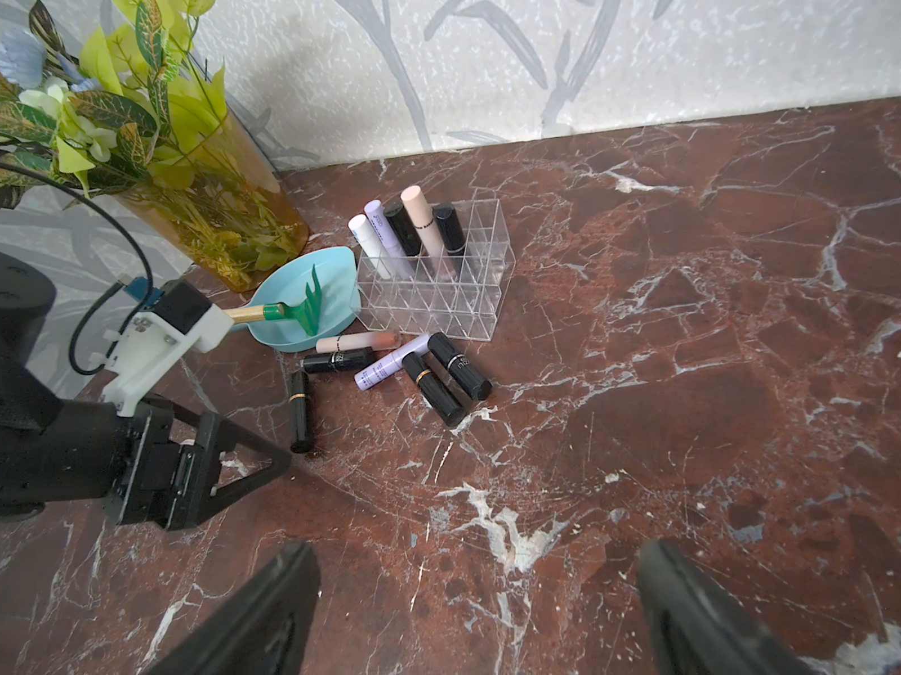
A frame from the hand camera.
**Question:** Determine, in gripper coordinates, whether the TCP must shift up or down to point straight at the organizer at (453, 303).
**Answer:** Down

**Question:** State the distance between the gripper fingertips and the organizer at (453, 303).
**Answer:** Approx. 297 mm

